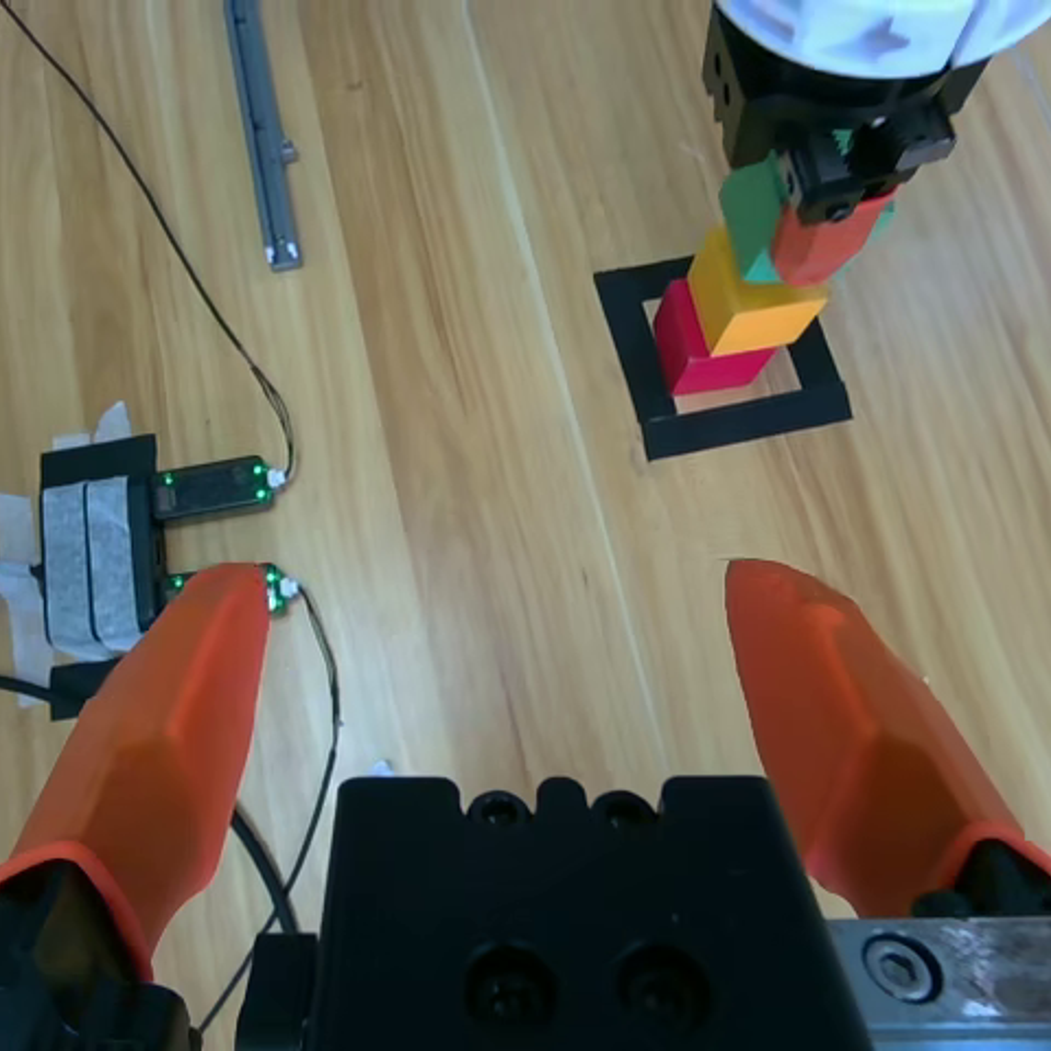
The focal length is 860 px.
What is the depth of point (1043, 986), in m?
0.073
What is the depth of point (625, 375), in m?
0.418
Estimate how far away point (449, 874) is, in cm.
7.3
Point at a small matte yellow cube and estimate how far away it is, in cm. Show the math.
Location: (743, 316)
Opposite edges: (691, 275), (797, 336)
Size in pixels = sqrt((797 - 691)^2 + (336 - 275)^2) = 122 px
Real size: about 5.1 cm
Distance from the camera = focal length * real size / size in pixels = 860 * 5.1 / 122 = 36.0 cm
